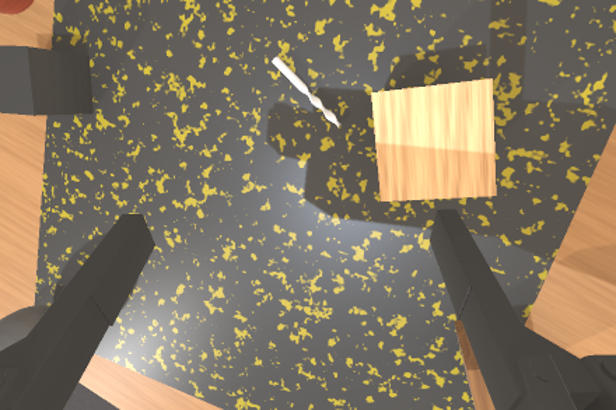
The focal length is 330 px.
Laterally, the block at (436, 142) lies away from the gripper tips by 55 mm right.
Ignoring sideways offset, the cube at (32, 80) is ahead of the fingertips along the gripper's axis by 114 mm.
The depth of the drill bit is 202 mm.
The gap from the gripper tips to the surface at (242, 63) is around 136 mm.
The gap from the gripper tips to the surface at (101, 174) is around 207 mm.
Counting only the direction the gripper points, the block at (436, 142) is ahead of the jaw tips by 28 mm.
